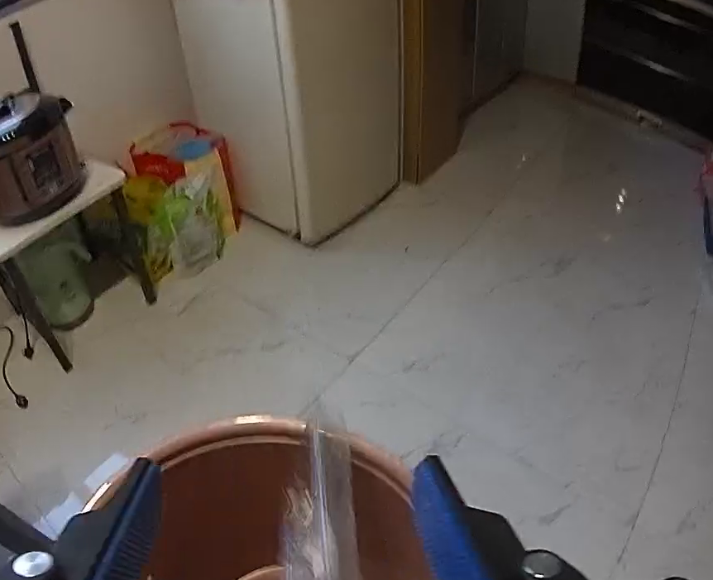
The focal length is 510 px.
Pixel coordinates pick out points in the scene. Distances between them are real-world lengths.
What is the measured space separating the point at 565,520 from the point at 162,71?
1710mm

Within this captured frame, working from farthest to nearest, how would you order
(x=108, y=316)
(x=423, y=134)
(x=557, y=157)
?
(x=557, y=157) > (x=423, y=134) > (x=108, y=316)

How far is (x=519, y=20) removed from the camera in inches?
94.26

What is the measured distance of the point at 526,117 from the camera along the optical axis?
233.1 centimetres

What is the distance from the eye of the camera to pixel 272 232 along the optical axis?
5.372ft

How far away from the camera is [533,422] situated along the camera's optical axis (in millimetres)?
1124

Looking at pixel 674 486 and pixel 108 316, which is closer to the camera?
pixel 674 486

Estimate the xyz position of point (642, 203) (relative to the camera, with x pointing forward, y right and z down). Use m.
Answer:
(1.823, 1.171, -0.365)

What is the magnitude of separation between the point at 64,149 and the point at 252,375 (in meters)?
0.712

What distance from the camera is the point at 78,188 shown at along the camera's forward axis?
107.2 centimetres

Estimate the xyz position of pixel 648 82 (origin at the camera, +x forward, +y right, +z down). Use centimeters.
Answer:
(225.1, 160.0, -112.8)

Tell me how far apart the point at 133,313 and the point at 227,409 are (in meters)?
0.467

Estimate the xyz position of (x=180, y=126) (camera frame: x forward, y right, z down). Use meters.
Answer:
(1.613, -0.584, -0.573)

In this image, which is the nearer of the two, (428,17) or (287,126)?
(287,126)

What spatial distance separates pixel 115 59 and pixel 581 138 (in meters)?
2.015

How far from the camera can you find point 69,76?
1237 millimetres

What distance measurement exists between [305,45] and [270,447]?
1.099 metres

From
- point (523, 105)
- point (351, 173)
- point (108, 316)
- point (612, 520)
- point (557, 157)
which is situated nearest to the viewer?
point (612, 520)

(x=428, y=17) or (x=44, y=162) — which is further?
(x=428, y=17)

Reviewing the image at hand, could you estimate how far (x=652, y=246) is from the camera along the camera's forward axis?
1.623 meters

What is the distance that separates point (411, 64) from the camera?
1.535 m

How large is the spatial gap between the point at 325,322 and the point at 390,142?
0.682m

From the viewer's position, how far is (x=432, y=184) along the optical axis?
185.6 cm
